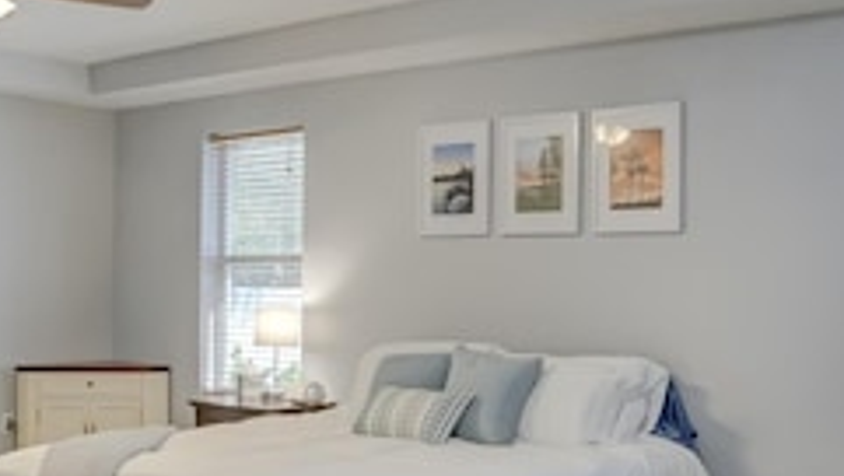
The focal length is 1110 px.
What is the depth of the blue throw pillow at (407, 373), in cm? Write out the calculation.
Opposite edges: (376, 367), (448, 370)
Real size ≈ 30.8 cm
Size in pixels = √((448 - 376)² + (370 - 367)²) = 72 px
Depth = focal length × real size / size in pixels = 1110 × 30.8 / 72 = 474.8 cm
